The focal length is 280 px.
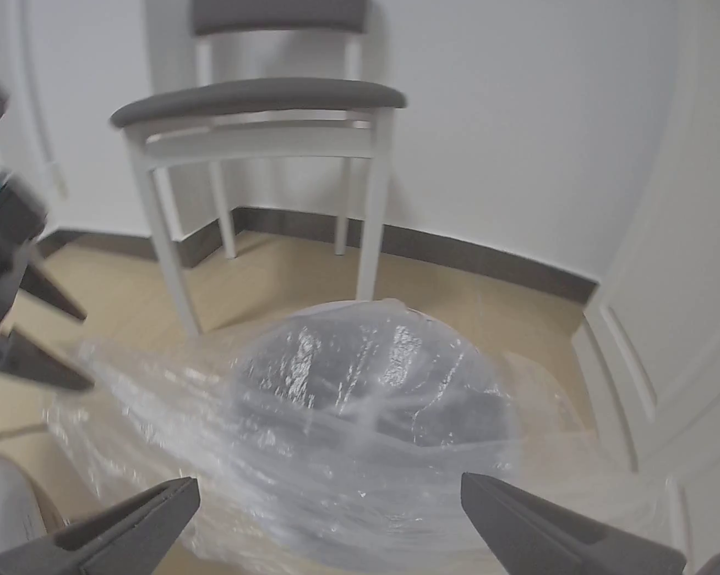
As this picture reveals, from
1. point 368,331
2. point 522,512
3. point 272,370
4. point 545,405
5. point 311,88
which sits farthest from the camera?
point 545,405

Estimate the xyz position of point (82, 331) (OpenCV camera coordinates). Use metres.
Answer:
(-0.691, 0.080, 0.513)

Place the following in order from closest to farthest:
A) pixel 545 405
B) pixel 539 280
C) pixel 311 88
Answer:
pixel 311 88 < pixel 545 405 < pixel 539 280

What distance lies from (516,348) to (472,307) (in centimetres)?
15.9

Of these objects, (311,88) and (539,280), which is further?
(539,280)

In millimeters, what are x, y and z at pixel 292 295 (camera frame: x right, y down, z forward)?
(-164, 17, 687)

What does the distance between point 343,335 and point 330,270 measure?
0.54m

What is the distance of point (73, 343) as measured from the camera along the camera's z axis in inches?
18.69

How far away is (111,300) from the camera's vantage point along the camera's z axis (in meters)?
0.62

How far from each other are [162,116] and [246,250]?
597 mm

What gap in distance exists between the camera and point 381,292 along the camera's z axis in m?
0.73

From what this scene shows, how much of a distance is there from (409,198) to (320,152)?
19.13 inches

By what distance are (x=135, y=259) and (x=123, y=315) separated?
31.4 cm

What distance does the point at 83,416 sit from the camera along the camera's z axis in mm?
339

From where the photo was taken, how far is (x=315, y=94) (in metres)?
0.31

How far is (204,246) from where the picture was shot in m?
0.79

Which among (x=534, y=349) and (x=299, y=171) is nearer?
(x=534, y=349)

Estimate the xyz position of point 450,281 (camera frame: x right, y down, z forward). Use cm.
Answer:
(26.0, -2.2, 82.2)

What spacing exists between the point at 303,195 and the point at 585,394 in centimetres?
91.9

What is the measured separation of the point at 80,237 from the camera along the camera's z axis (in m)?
0.82

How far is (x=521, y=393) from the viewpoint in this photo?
51.1 cm

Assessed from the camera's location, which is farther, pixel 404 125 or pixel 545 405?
pixel 404 125

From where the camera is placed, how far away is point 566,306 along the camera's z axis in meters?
0.80
